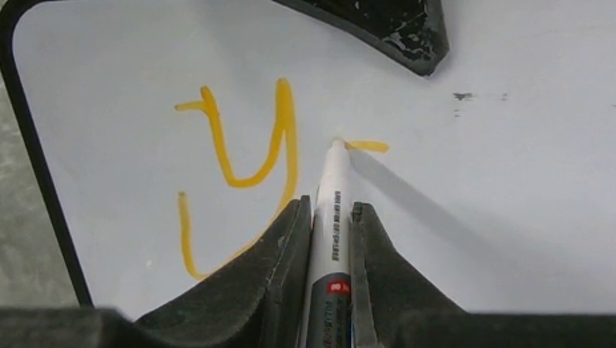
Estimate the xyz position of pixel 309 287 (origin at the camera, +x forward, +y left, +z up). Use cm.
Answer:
(12.0, -0.1, -2.3)

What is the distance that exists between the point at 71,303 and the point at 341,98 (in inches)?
11.67

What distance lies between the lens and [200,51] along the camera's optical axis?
0.185 m

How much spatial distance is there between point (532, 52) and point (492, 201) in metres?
0.053

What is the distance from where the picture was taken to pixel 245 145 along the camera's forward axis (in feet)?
0.652

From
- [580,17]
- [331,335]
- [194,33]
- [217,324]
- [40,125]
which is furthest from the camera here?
[40,125]

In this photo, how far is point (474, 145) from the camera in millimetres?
186

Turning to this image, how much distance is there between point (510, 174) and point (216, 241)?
10.9cm

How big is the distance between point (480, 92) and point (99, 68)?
0.124 metres

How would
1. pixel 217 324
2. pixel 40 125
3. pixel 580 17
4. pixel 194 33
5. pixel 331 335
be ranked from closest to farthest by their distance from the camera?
1. pixel 217 324
2. pixel 331 335
3. pixel 580 17
4. pixel 194 33
5. pixel 40 125

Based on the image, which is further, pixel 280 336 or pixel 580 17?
pixel 580 17

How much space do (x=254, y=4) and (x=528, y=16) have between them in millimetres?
82

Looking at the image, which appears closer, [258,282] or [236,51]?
[258,282]

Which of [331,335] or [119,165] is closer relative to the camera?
[331,335]

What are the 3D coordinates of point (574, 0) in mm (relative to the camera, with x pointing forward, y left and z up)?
(160, -78, 51)

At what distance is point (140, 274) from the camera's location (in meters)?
0.233

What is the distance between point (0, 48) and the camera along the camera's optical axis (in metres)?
0.195

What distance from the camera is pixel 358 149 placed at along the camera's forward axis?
19.3 cm

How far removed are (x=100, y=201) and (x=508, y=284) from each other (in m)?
0.153

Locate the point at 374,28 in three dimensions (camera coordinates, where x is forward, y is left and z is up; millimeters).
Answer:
(162, -19, 42)

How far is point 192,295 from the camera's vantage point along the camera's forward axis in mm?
89

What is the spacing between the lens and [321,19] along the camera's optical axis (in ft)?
0.525

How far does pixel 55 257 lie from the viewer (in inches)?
16.25
